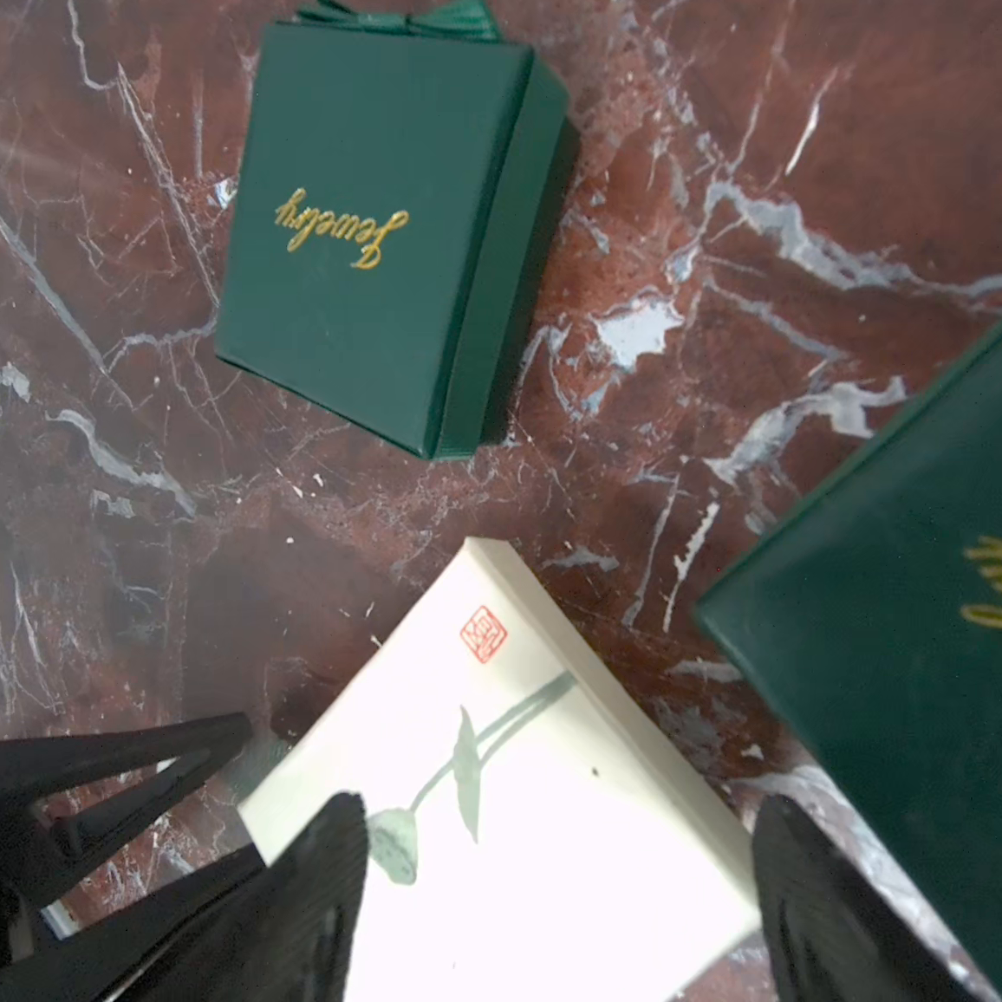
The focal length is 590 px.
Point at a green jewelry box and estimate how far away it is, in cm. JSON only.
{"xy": [410, 140], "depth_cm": 13.3}
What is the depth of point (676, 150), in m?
0.14
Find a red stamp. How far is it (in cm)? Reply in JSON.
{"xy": [484, 635], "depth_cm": 12.7}
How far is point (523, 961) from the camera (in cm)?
11.6
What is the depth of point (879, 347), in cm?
12.3
